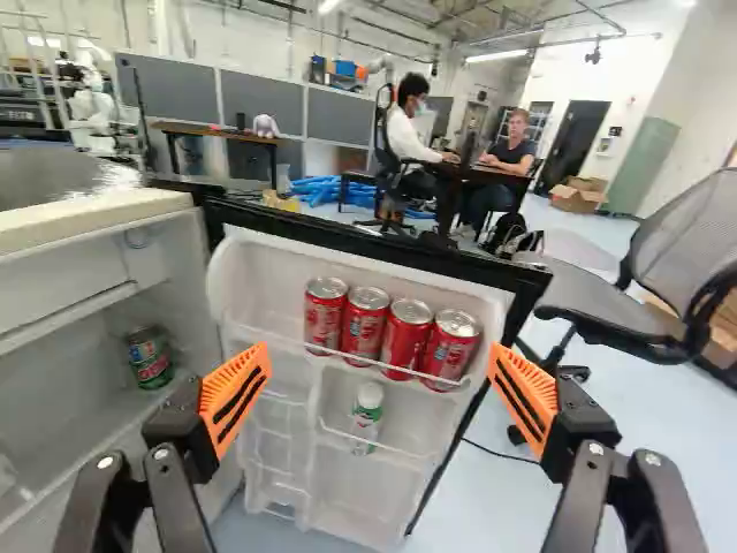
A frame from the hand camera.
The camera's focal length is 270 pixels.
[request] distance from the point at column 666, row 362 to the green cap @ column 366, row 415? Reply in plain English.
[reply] It's about 95 cm.
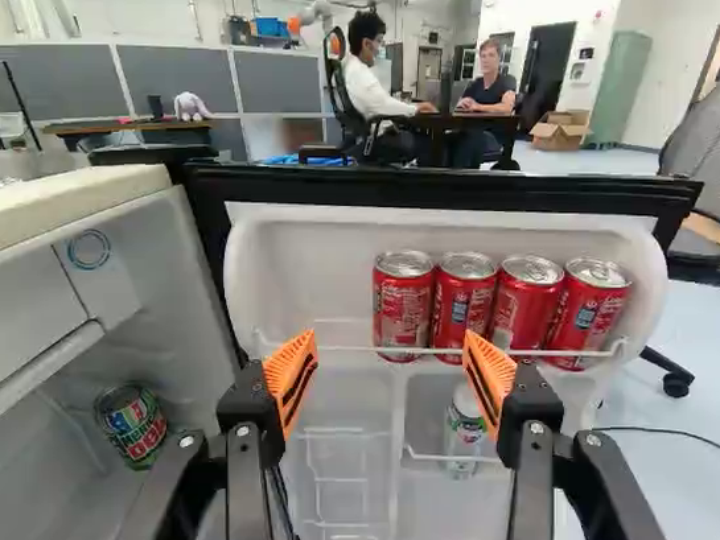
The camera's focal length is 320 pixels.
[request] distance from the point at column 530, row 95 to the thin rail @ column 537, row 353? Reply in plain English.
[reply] It's about 786 cm.
